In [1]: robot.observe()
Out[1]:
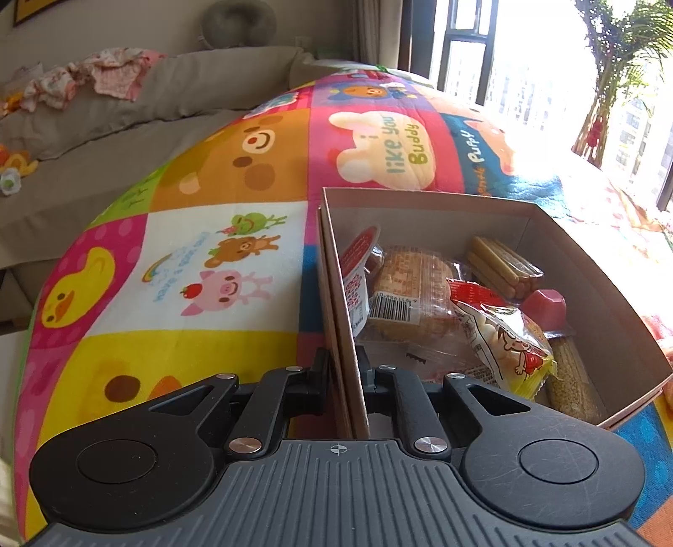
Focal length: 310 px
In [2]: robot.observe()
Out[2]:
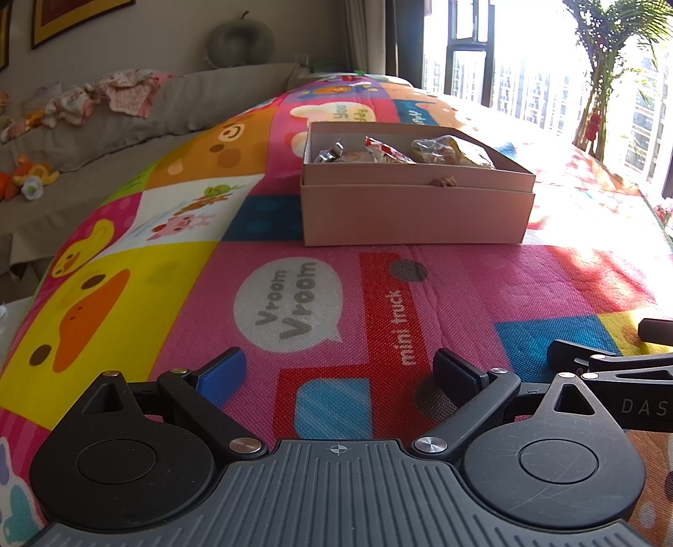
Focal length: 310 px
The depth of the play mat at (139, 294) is 19.7 centimetres.
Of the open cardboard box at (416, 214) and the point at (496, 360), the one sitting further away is the open cardboard box at (416, 214).
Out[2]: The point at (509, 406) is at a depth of 8.3 centimetres.
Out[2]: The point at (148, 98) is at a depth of 103.2 centimetres.
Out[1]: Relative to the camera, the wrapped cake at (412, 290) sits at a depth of 18.1 centimetres.
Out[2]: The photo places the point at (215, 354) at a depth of 16.1 centimetres.
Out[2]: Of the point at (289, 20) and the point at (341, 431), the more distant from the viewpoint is the point at (289, 20).
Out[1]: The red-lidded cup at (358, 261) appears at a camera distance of 18.6 centimetres.
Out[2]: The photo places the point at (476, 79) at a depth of 256.6 centimetres.
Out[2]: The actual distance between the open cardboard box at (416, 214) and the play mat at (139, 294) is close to 21.8 centimetres.
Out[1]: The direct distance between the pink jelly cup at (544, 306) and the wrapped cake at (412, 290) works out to 9.2 centimetres.
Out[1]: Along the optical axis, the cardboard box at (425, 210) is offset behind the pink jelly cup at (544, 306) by 5.3 centimetres.
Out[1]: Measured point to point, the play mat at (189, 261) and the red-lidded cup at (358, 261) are 17.5 centimetres apart.
